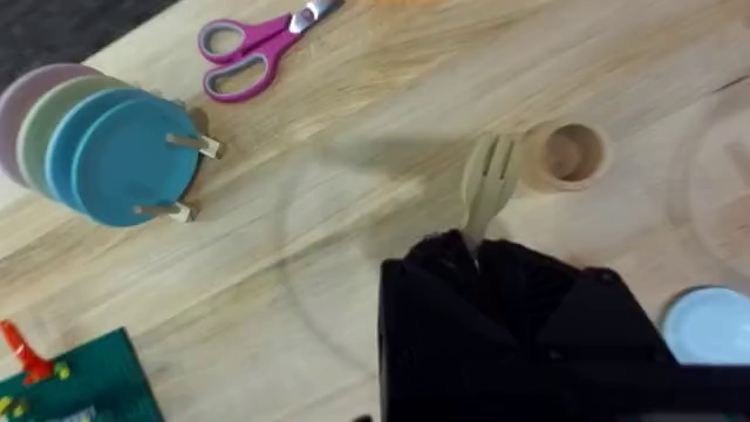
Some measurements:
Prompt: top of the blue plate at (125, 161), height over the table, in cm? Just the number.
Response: 11.6

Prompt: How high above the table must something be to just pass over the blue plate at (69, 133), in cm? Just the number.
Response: 12.2

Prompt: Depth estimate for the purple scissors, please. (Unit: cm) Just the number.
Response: 39.3

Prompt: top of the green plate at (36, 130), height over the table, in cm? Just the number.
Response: 12.1

